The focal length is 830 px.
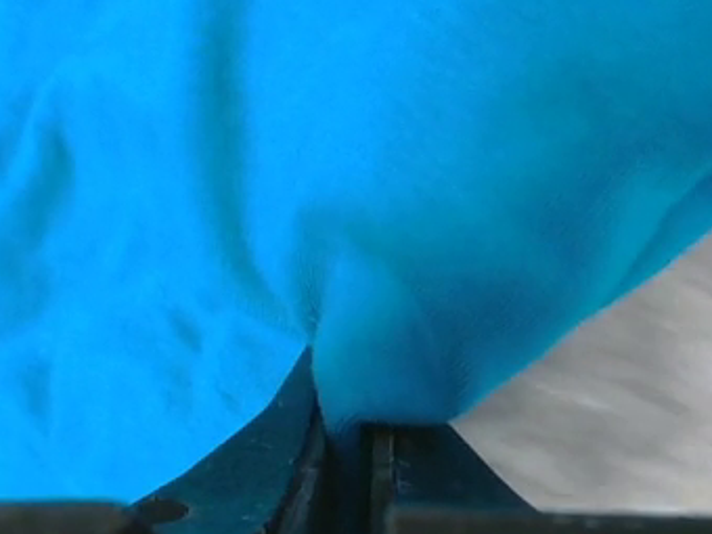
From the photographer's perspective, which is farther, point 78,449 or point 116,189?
point 78,449

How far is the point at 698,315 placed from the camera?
20.8 centimetres

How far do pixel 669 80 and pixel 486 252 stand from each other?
0.036 metres

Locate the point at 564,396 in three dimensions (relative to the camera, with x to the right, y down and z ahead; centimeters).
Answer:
(5.7, 3.6, 22.5)

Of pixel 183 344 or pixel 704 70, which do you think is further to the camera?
pixel 183 344

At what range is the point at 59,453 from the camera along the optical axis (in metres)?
0.223

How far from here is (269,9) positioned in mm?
148

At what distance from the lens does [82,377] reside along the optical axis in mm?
213

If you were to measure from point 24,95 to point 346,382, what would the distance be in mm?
129

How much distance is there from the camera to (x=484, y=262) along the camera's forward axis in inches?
4.57

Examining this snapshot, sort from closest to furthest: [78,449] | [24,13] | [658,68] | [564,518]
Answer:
1. [564,518]
2. [658,68]
3. [24,13]
4. [78,449]

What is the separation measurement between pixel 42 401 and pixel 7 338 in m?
0.019

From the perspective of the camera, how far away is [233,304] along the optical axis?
0.179 metres

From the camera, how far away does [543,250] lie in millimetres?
117

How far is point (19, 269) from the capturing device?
21.5 centimetres

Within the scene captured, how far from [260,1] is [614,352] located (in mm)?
130

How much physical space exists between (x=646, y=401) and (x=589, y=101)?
130 mm

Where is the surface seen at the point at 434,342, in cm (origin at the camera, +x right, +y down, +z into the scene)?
(1.1, 1.0, 11.4)

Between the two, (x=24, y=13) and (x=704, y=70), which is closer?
(x=704, y=70)

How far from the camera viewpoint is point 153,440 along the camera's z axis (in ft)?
0.668

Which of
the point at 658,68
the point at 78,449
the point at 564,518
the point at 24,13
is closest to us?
the point at 564,518

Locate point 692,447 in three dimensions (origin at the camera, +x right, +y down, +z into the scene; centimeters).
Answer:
(9.4, 5.0, 22.7)
